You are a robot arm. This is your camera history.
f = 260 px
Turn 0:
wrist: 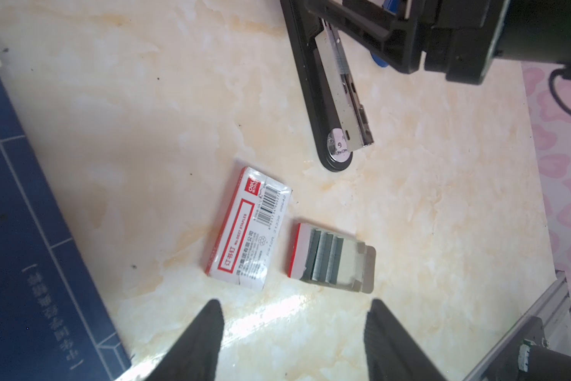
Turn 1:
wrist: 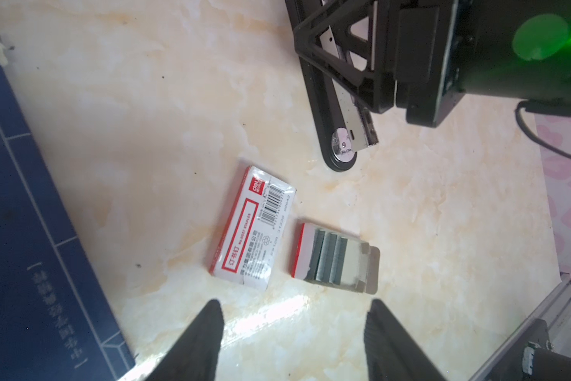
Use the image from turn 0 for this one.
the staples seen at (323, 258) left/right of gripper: Right.
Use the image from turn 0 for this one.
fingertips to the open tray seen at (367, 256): 0.153 m.
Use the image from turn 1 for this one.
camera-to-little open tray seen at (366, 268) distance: 0.226 m.
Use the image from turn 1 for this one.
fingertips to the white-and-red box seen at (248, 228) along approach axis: 0.071 m.
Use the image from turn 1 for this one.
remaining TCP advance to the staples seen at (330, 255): 0.090 m.
